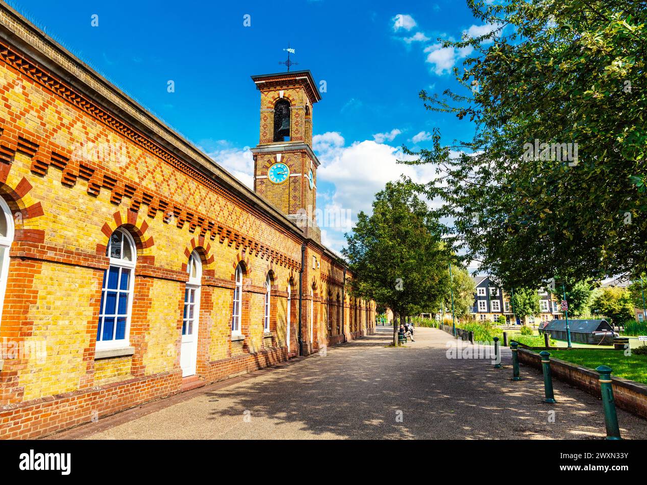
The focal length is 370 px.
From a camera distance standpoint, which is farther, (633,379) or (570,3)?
(633,379)

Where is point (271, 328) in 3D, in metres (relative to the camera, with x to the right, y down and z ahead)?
(-2.11, 3.50, 15.03)

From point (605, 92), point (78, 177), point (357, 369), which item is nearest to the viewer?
point (605, 92)

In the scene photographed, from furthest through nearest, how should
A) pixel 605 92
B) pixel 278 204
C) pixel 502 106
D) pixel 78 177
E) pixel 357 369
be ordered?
pixel 278 204, pixel 357 369, pixel 502 106, pixel 78 177, pixel 605 92

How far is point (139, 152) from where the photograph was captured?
785cm

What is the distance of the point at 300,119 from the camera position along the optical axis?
21.4 m

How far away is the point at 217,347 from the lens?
10.5 meters

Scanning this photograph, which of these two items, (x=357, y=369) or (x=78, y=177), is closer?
(x=78, y=177)

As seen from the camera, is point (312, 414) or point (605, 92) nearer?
point (605, 92)

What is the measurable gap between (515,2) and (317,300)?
16090mm

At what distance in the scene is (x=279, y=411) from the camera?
279 inches

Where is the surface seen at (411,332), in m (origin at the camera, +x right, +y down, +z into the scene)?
(6.71, 6.88, 28.37)

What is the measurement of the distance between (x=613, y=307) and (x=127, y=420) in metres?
55.4

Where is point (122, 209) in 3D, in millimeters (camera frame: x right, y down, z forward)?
(-3929, -639, 7249)

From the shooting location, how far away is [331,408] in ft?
24.0

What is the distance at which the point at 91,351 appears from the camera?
6.32 m

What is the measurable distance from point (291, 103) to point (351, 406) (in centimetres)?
1858

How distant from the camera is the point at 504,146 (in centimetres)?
971

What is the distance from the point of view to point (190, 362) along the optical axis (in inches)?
378

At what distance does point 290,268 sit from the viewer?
17439 millimetres

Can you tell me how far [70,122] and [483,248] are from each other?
10.5m

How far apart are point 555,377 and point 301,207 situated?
14.2 meters

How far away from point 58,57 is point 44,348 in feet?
15.1
